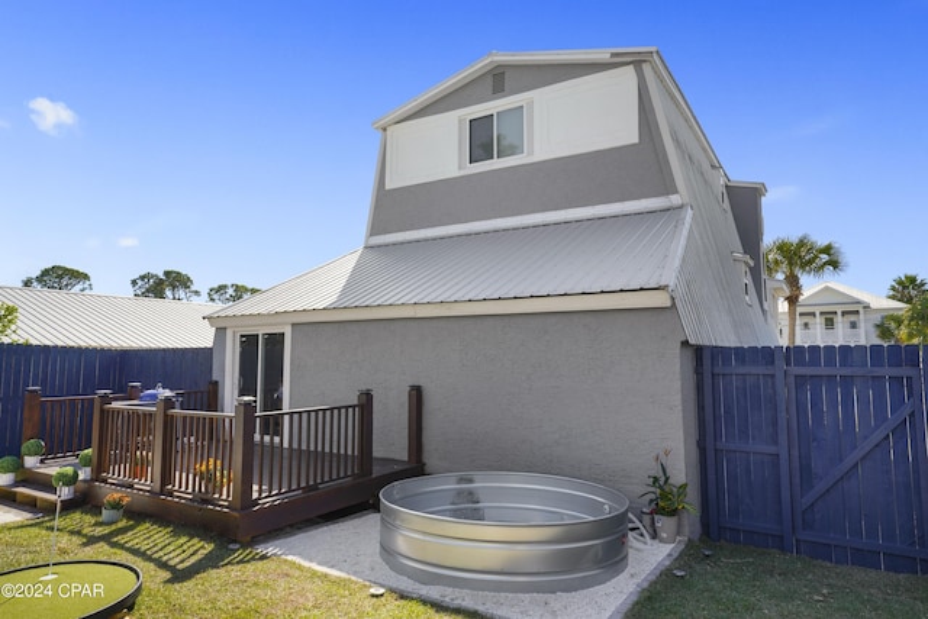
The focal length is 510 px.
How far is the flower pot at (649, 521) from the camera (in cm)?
586.7
